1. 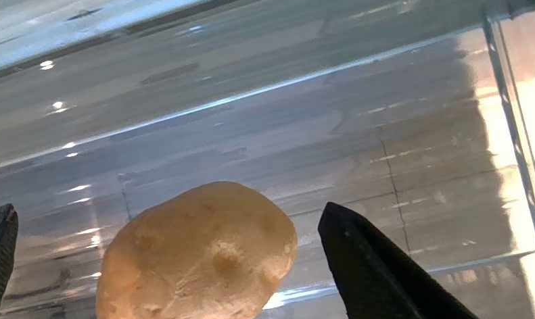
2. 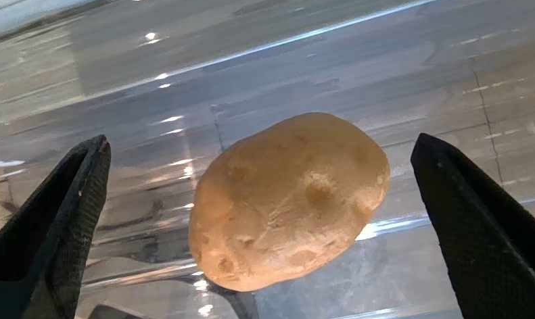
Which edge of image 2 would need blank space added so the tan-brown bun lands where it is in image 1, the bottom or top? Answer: top
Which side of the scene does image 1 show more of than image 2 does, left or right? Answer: right
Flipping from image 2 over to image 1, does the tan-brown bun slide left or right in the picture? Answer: left
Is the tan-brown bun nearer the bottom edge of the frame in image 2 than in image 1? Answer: no
